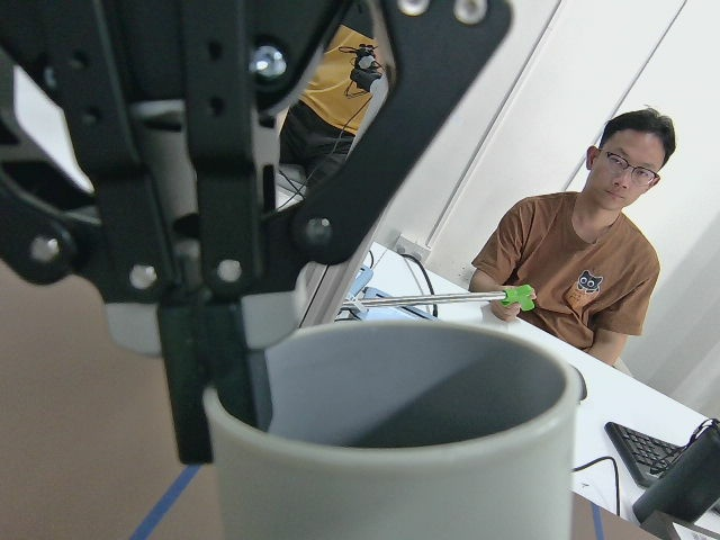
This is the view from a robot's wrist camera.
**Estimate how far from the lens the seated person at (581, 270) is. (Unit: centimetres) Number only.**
149.4

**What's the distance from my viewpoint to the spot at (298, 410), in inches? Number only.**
6.4

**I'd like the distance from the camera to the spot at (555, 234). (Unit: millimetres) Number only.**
1503

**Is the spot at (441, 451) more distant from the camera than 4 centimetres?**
yes

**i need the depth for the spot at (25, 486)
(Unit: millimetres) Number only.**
361

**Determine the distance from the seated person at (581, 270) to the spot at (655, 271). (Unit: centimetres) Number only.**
19.9

